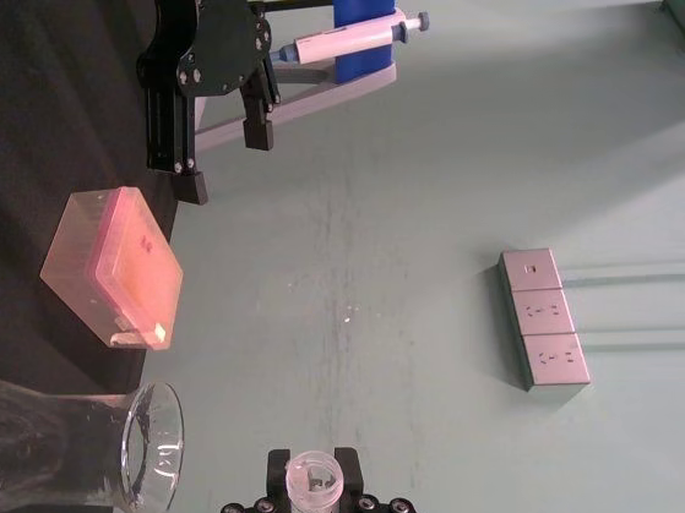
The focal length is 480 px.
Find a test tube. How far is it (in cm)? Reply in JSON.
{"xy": [315, 480], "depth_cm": 14.5}
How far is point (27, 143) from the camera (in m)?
0.33
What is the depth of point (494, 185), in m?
1.00
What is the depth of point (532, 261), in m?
0.86
